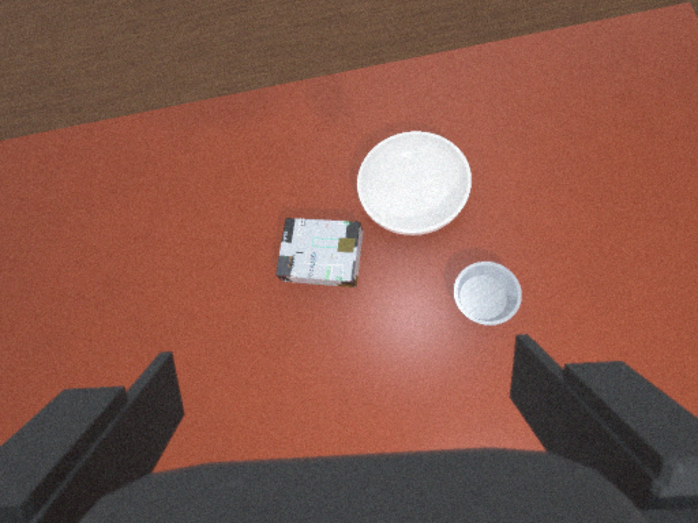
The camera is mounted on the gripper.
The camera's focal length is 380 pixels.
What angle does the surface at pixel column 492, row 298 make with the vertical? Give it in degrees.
around 90°
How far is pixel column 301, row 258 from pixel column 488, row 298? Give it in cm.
around 17.3 cm
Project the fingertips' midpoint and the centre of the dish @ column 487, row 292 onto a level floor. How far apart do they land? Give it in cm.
around 10.8 cm
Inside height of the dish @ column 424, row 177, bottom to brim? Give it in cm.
around 2.5 cm
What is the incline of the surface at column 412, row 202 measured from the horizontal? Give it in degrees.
around 0°
